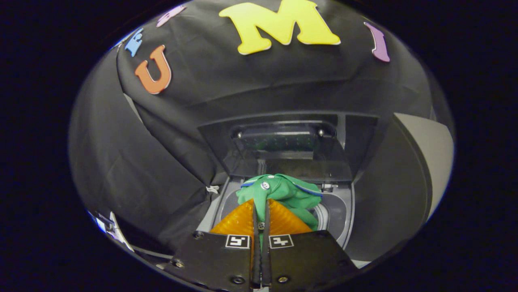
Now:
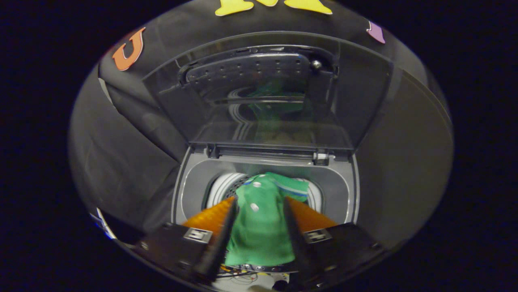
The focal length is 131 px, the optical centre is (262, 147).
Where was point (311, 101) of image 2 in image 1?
[318, 153]
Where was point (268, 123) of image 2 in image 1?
[290, 163]
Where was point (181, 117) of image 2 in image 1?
[224, 155]
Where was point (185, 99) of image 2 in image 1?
[229, 144]
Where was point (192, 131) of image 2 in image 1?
[232, 165]
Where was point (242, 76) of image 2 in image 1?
[273, 134]
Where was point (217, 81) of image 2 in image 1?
[256, 136]
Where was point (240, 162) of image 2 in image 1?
hidden
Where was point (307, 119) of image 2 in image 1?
[317, 161]
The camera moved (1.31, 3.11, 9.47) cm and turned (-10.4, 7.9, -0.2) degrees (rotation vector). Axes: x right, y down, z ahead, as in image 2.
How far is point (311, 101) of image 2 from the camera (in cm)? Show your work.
Match in image 1: (318, 153)
Lens distortion: too large to triangulate
Depth ≈ 15.3 cm
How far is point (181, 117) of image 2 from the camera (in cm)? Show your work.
Match in image 1: (224, 155)
Lens distortion: too large to triangulate
Depth ≈ 20.6 cm
